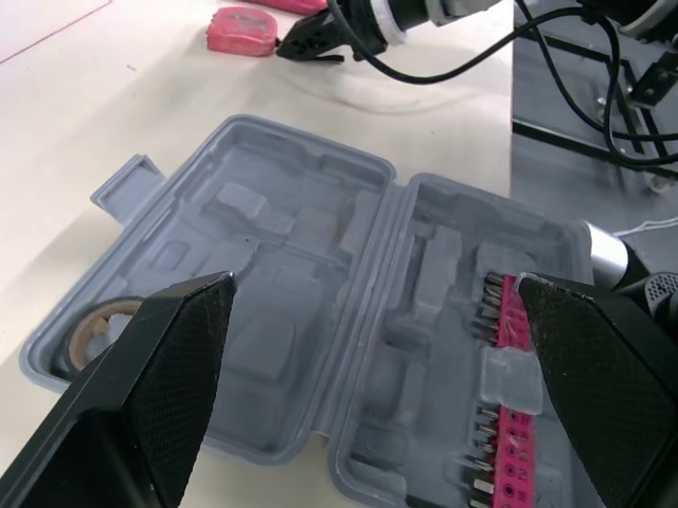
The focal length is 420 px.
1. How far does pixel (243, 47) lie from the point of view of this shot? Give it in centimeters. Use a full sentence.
Seen from the camera, pixel (243, 47) lies at a depth of 37.1 centimeters.
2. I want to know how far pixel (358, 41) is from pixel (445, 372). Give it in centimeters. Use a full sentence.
The 3D distance between pixel (358, 41) and pixel (445, 372) comes to 25.9 centimeters.
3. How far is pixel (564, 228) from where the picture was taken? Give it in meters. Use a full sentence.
The distance between the lens and pixel (564, 228) is 0.265 meters.
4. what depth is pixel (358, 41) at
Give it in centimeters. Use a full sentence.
The range from the camera to pixel (358, 41) is 32.6 centimeters.
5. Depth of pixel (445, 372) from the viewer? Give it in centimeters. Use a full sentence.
The distance between the lens and pixel (445, 372) is 20.2 centimeters.
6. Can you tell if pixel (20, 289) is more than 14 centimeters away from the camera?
yes
